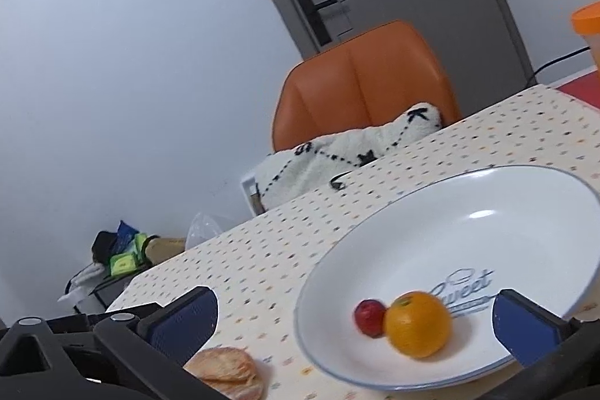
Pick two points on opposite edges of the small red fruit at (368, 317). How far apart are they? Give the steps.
Real span ~ 2.5 cm
Edge pixels: (367, 336), (371, 298)
Span in pixels = sqrt((371 - 367)**2 + (336 - 298)**2) = 38 px
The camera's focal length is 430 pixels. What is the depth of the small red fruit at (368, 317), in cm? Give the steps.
Distance = focal length * real span / span in pixels = 430 * 2.5 / 38 = 28.3 cm
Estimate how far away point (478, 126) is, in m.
0.534
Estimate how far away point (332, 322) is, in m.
0.280
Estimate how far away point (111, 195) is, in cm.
188.4
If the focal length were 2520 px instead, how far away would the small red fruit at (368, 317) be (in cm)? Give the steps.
Distance = focal length * real span / span in pixels = 2520 * 2.5 / 38 = 165.8 cm
